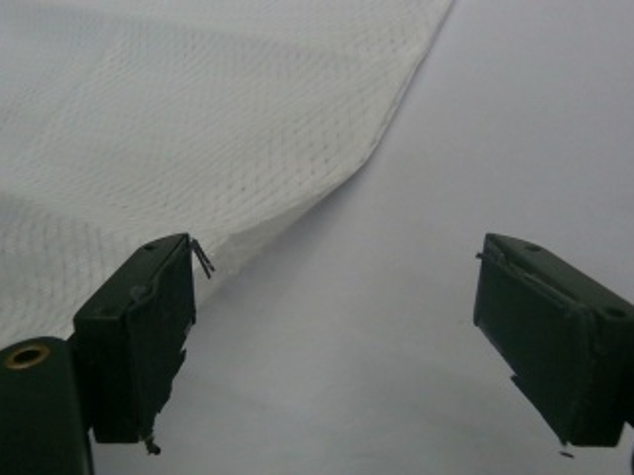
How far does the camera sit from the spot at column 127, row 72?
approximately 265 mm
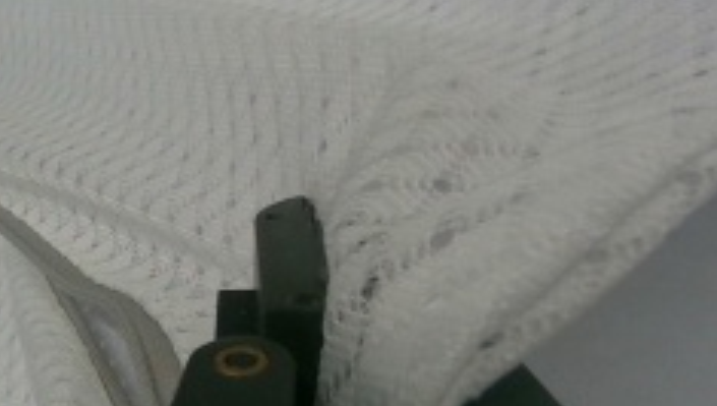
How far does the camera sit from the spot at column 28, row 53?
approximately 227 mm
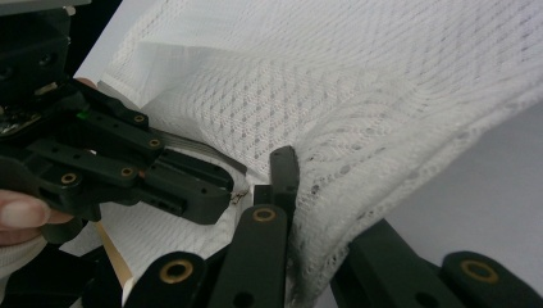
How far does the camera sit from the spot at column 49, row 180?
approximately 120 mm
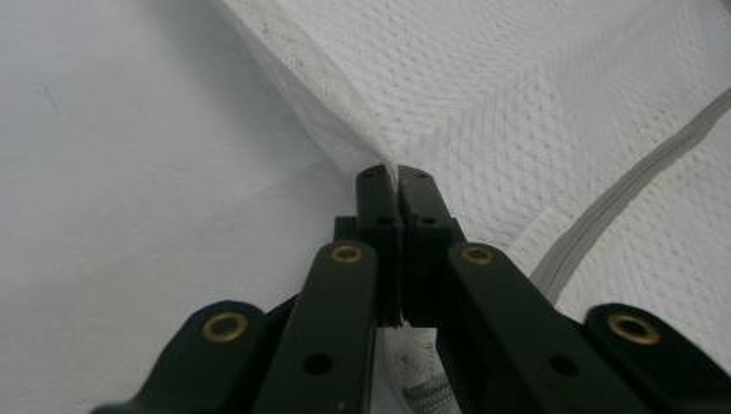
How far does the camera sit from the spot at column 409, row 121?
approximately 164 mm
